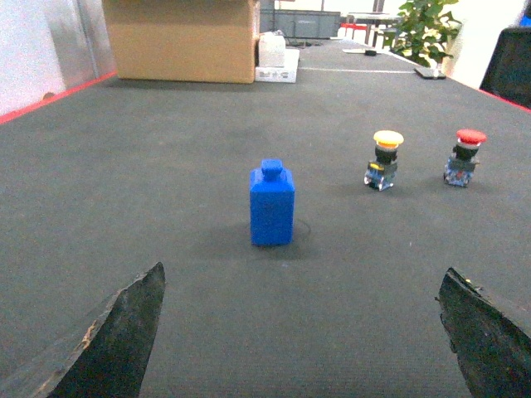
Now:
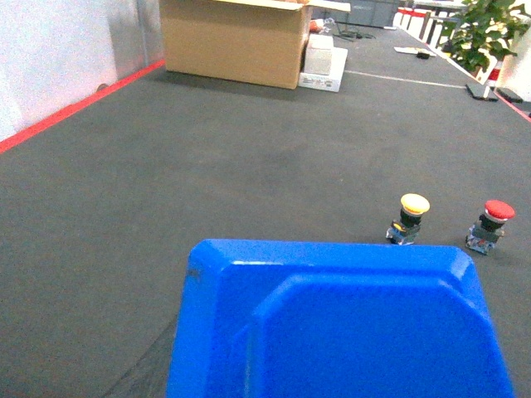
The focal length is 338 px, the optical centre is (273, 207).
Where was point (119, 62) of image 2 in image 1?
[65, 70]
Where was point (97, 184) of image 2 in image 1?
[46, 170]
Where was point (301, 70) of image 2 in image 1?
[256, 65]
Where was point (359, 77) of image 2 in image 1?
[314, 71]
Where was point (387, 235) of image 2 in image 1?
[366, 181]
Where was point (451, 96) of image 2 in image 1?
[403, 79]
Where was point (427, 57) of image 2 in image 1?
[374, 54]
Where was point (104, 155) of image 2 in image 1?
[54, 147]
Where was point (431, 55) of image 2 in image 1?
[377, 52]
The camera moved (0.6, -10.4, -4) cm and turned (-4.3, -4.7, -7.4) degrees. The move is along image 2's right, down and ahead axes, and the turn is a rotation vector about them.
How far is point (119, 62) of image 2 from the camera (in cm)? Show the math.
Same point in image 1: (65, 70)
Lens distortion: small
Corrected for the turn = (65, 70) rotated by (4.3, 4.7, 7.4) degrees = (115, 22)
Parallax in y = 22 - 62 = -40 px
Pixels from centre = 22 - 207 = -185 px
Depth = (focal length * move down - pixels from centre * move ahead) / parallax = (338 * (-10.4) - (-185) * (-4)) / (-40) = (-3515.2 - 740) / (-40) = -4255.2 / (-40) = 106.4 cm
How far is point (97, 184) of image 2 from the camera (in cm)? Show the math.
Same point in image 1: (46, 170)
Lens distortion: small
Corrected for the turn = (46, 170) rotated by (4.3, 4.7, 7.4) degrees = (89, 120)
Parallax in y = 120 - 184 = -64 px
Pixels from centre = 120 - 207 = -87 px
Depth = (focal length * move down - pixels from centre * move ahead) / parallax = (338 * (-10.4) - (-87) * (-4)) / (-64) = (-3515.2 - 348) / (-64) = -3863.2 / (-64) = 60.4 cm
